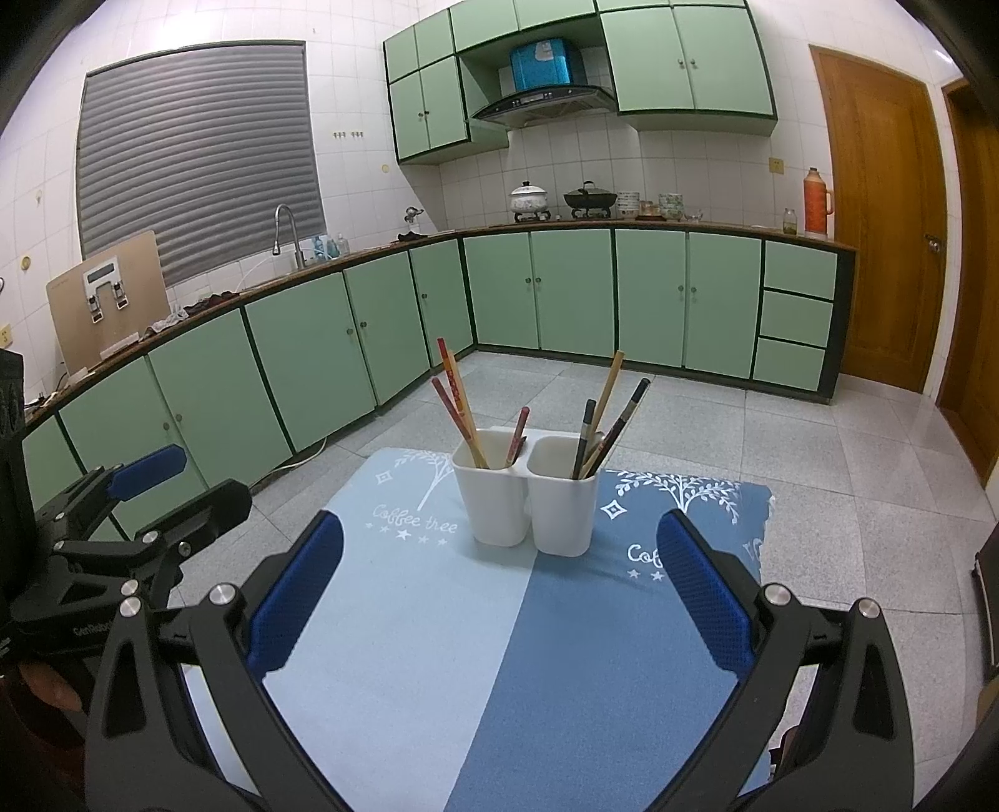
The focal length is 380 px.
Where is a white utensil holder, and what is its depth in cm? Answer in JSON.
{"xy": [536, 491], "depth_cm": 36.9}
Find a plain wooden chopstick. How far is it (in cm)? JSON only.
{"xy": [473, 446], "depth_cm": 42.9}
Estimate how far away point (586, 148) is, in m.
1.937
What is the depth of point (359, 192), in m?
2.049
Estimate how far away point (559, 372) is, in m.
2.062
